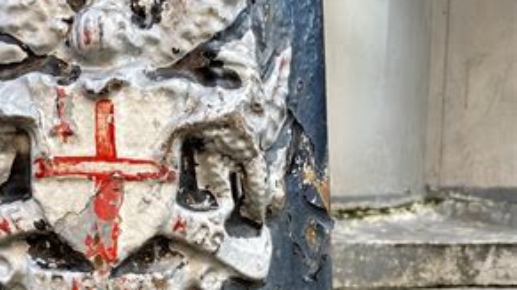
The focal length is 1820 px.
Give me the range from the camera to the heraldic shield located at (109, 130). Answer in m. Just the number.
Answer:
0.894
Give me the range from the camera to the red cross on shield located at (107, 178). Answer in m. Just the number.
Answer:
0.897
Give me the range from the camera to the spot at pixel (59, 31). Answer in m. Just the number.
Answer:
0.899
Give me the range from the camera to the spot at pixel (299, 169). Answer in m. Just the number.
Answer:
0.970
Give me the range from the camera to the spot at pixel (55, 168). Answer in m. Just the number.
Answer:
0.899
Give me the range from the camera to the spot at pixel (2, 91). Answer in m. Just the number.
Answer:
0.903
